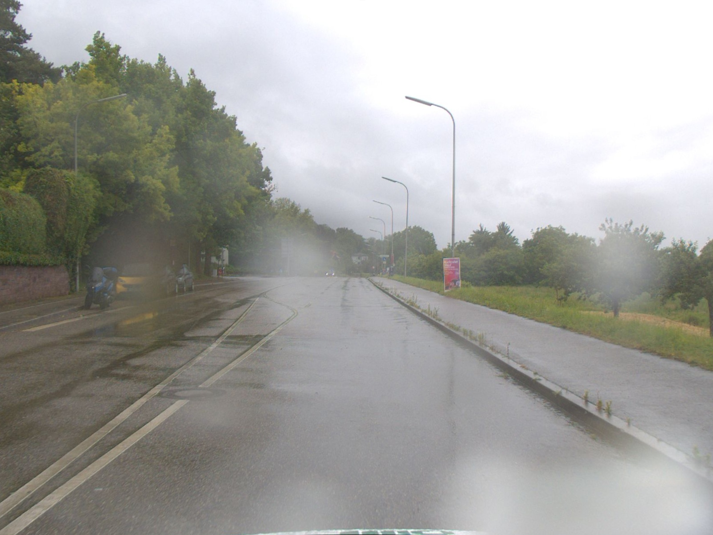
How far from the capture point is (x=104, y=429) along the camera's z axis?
6585 millimetres

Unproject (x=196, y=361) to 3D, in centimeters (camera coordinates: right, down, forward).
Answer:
(-249, 140, 1122)

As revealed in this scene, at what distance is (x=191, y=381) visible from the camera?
31.4 ft

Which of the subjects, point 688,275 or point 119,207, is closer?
point 688,275

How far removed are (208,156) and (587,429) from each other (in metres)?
40.2

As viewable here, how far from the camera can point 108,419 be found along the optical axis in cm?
711

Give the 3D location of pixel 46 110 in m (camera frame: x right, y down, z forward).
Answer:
(-15.79, -7.59, 36.61)

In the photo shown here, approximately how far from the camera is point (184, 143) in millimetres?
44556

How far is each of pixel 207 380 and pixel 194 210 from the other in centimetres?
3580

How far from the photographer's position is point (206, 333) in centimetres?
1567

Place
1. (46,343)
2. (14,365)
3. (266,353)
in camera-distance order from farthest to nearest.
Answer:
(46,343), (266,353), (14,365)

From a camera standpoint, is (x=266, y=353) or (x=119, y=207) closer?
(x=266, y=353)

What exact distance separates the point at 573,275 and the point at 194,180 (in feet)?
81.5

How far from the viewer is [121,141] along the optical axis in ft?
120

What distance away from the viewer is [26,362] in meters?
10.9

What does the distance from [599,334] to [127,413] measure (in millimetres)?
9374

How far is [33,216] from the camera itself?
2560 cm

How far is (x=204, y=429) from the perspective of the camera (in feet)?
22.2

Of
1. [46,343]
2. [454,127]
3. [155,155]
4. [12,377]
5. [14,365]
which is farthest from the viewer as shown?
[155,155]

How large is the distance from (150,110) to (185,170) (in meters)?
4.64

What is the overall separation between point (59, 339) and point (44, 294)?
52.0ft

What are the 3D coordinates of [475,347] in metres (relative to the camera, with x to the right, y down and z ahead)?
(2.27, 1.46, 13.72)

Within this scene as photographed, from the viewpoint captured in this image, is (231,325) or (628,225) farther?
(628,225)
